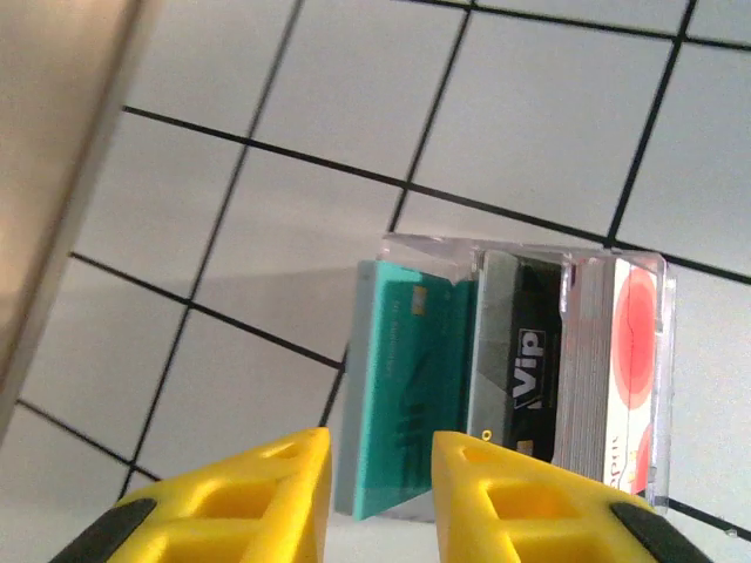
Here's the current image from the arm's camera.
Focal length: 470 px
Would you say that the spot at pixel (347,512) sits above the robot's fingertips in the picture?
No.

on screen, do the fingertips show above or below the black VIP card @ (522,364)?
Below.

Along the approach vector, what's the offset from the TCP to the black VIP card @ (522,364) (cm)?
About 7.1cm.

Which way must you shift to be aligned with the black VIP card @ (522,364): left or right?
Right.

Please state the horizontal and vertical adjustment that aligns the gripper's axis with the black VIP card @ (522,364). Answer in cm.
Right: 5.3cm, down: 3.0cm.

